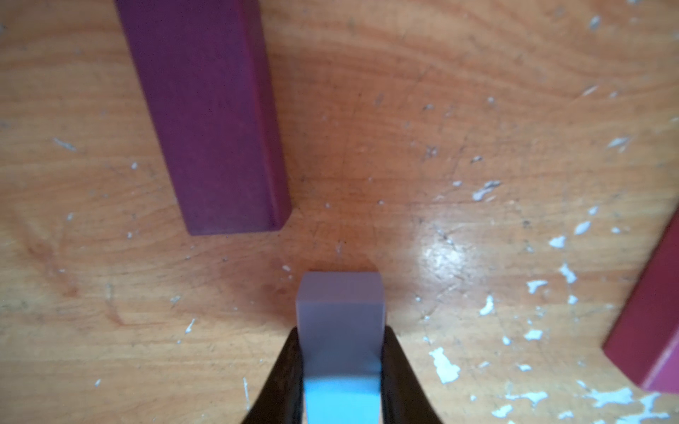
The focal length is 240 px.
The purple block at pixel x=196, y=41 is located 4.0 inches from the end effector's fingertips.
